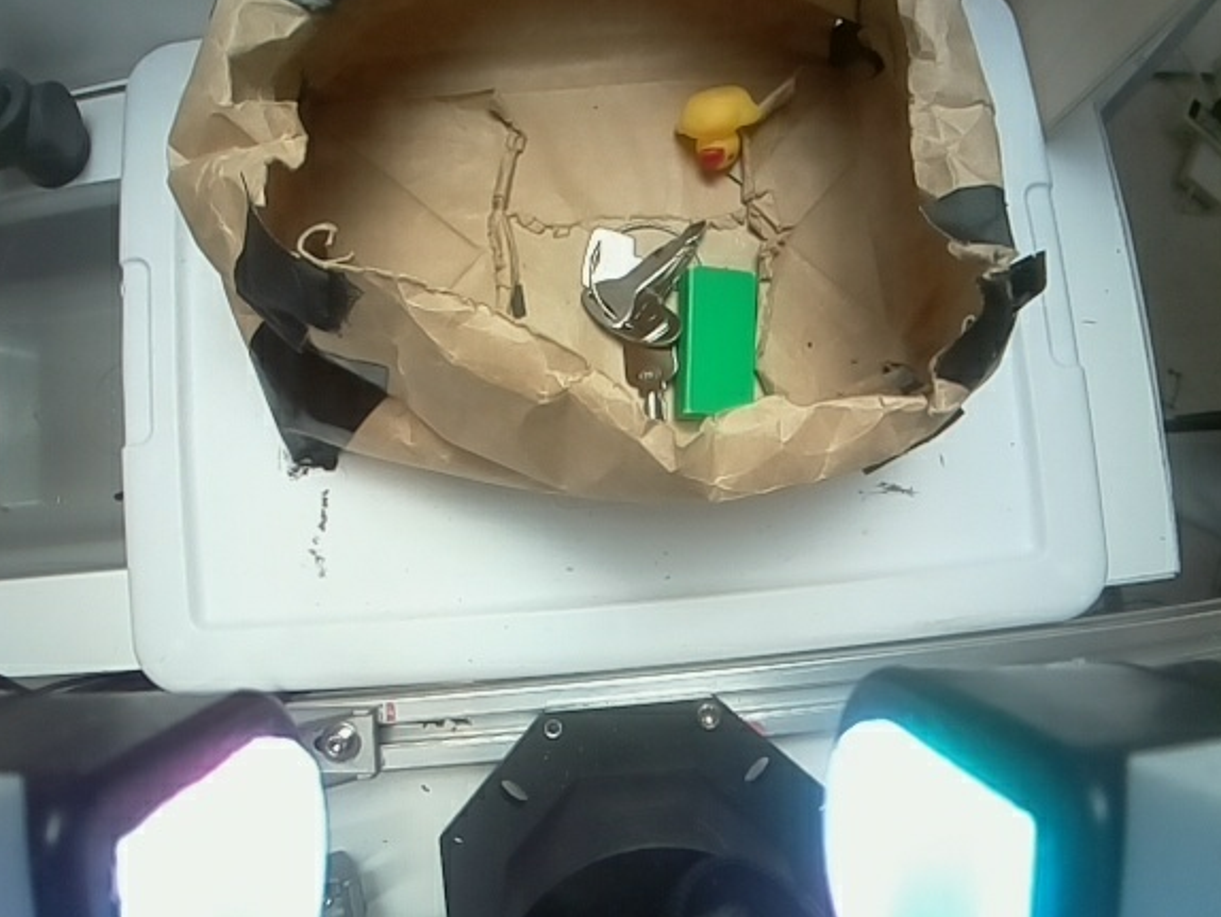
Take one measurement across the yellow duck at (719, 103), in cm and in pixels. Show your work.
True span: about 2.4 cm
Endpoints: (702, 91), (750, 127)
Apparent span = sqrt((750 - 702)^2 + (127 - 91)^2) = 60 px
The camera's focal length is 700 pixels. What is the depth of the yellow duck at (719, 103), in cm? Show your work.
Depth = focal length * true span / apparent span = 700 * 2.4 / 60 = 28.0 cm
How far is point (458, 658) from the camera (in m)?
0.288
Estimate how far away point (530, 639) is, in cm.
28.8
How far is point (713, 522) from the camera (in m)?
0.291
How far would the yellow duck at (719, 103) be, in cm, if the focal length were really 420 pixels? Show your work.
Depth = focal length * true span / apparent span = 420 * 2.4 / 60 = 16.8 cm
